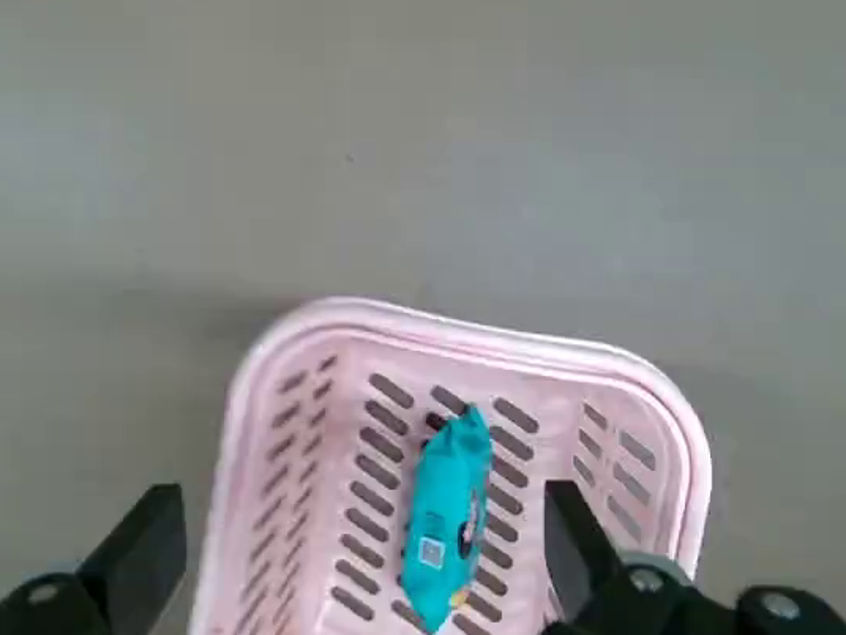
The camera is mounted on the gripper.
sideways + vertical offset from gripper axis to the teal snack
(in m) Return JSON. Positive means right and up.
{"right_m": 0.031, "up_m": -0.110}
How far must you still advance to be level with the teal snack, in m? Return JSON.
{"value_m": 0.184}
